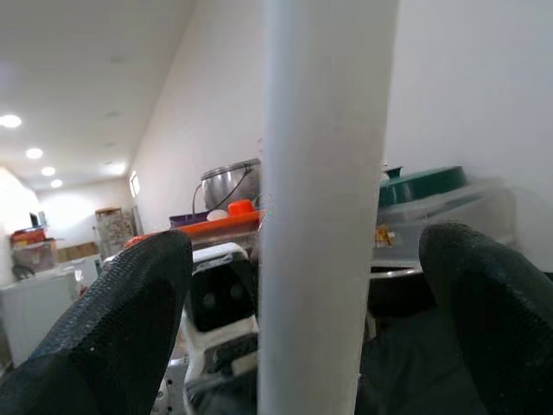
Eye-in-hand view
- What's the distance from my viewpoint to the leg at [324, 215] (centimeters)? Number only.
= 8.1
- The leg at [324, 215] from pixel [302, 215], distance (centimeters)? Number only.
= 0.5
- Which one is farther, camera-wise: pixel [346, 121] or pixel [241, 254]?
= pixel [241, 254]
- 10cm: is pixel [302, 215] farther than that from the camera? Reply YES or NO.
= NO
- Compute the depth of pixel [316, 289] in camera coordinates. [centimeters] Number only.
= 7.9
